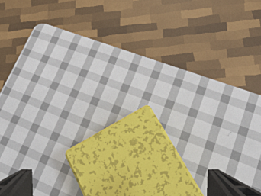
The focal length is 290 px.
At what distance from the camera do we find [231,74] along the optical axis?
0.835 ft

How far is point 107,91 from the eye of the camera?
25.9cm

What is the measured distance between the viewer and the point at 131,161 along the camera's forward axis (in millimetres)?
208

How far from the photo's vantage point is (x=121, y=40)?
0.895 feet

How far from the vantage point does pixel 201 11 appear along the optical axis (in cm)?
27.1

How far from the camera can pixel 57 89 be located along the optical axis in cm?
26.5

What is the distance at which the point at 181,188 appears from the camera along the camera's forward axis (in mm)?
201

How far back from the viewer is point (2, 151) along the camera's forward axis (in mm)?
256

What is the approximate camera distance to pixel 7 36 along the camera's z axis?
287 mm
